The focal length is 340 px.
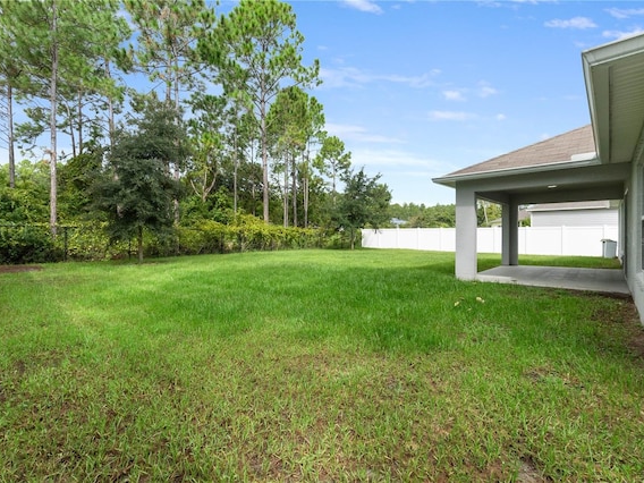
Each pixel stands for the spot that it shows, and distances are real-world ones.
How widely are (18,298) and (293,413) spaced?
6.36 m

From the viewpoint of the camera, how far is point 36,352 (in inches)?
142

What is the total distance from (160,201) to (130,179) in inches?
43.6

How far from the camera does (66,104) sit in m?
20.7

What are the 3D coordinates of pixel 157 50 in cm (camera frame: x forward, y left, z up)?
(1809, 871, 1008)

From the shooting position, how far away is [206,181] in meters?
29.1

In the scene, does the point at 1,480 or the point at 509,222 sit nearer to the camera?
the point at 1,480

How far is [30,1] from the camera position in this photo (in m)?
14.2

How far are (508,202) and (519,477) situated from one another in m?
11.1

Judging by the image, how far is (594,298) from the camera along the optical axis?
6.35 meters

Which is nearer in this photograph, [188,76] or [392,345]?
[392,345]

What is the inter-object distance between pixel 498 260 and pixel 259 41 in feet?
64.5

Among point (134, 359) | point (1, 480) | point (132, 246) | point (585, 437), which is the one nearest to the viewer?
point (1, 480)

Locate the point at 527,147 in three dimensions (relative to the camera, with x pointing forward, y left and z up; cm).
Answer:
(925, -548, 250)

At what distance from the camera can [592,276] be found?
931cm

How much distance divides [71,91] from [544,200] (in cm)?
2418

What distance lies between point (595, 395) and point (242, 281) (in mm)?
6804

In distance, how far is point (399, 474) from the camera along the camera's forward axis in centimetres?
188

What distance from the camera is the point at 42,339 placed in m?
3.98

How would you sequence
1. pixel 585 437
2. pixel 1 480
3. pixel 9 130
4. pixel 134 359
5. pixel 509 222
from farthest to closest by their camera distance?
pixel 9 130 → pixel 509 222 → pixel 134 359 → pixel 585 437 → pixel 1 480

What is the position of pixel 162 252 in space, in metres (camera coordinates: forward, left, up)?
(16.09, 7.48, -0.50)

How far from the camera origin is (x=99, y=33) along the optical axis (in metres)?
16.2

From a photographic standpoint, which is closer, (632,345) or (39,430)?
(39,430)
